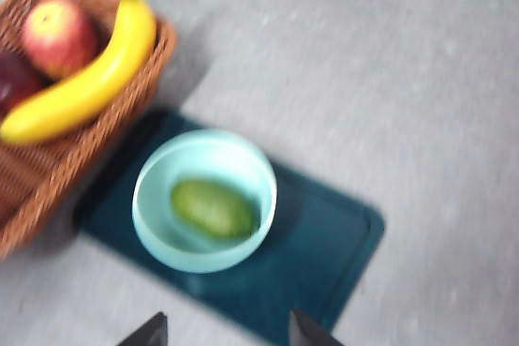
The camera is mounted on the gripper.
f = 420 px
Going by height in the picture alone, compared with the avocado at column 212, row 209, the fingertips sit lower.
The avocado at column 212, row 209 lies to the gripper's left.
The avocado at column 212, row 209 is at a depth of 350 millimeters.
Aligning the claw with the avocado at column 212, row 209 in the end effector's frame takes 12 millimeters to the left and 44 millimeters down.
